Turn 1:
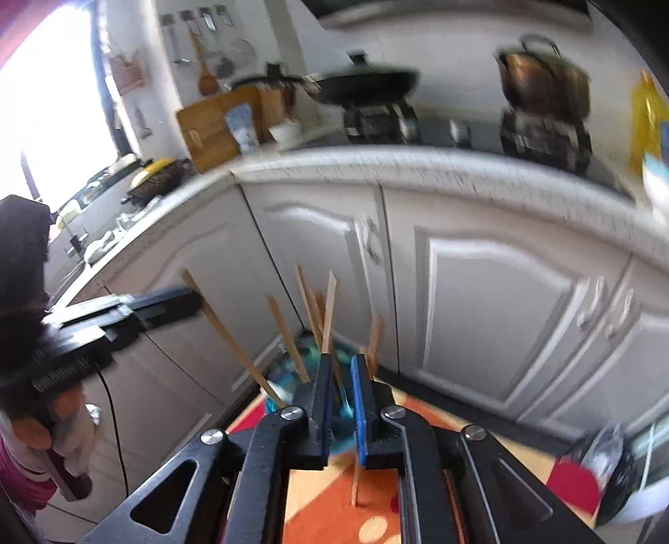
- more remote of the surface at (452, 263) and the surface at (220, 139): surface at (220, 139)
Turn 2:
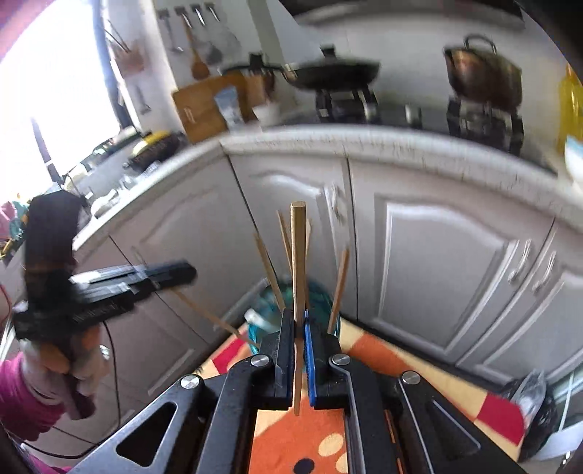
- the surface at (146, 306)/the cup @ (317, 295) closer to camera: cup @ (317, 295)
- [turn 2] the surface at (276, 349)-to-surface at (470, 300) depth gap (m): 0.33
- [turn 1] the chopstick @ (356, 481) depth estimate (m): 0.27
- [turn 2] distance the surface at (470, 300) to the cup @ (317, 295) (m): 0.42
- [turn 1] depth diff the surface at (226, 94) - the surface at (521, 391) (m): 0.17
